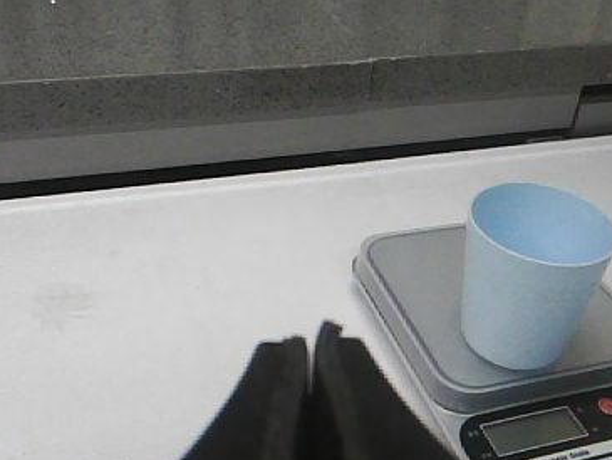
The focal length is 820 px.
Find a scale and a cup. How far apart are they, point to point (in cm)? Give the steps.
Scale: pixel (596, 425), depth: about 44.6 cm
Cup: pixel (532, 311), depth: about 41.9 cm
Gap across the image: about 7.6 cm
Depth gap = 44.6 - 41.9 = 2.7 cm
Distance = sqrt(gap across the image^2 + depth gap^2) = sqrt(7.6^2 + 2.7^2) = 8.1 cm
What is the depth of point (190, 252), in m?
0.585
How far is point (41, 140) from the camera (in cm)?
61.5
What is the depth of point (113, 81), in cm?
59.5
